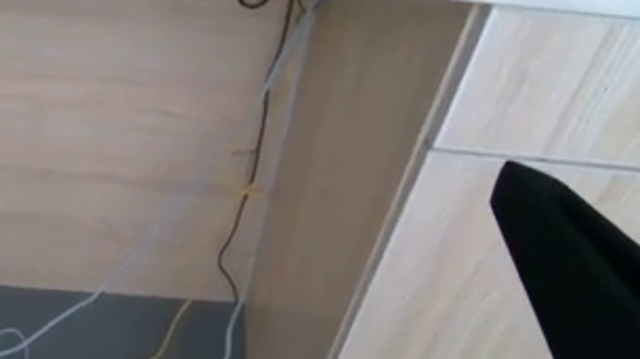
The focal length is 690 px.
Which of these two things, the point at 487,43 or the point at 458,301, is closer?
the point at 487,43

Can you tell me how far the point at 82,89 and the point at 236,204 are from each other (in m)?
0.351

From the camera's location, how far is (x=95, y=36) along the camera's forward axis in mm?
990

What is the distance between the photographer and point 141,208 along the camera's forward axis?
48.11 inches

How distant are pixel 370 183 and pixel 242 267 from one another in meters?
0.674

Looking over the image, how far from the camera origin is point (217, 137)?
114.0 centimetres

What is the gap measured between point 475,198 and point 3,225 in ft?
2.971

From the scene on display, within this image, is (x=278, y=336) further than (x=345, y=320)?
Yes

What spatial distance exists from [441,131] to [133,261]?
0.869 m

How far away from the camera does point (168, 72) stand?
104.8cm

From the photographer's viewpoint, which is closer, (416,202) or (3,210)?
(416,202)

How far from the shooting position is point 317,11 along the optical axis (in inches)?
38.44

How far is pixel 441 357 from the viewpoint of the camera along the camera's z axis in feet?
2.657

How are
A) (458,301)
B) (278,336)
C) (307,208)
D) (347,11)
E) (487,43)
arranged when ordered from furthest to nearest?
1. (278,336)
2. (307,208)
3. (347,11)
4. (458,301)
5. (487,43)

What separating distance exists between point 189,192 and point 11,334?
0.449 metres

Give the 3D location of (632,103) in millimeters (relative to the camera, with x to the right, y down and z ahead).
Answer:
(242, -59, 605)

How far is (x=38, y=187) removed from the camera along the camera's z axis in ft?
3.784

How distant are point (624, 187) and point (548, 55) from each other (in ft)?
0.573

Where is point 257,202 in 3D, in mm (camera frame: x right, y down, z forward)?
(-115, 42, 1239)

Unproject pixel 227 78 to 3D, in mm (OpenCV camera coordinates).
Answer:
(-145, -156, 1072)

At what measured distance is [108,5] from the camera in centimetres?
96.3

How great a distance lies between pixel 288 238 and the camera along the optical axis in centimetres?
104.6

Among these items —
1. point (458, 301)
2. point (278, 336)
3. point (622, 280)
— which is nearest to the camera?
point (622, 280)
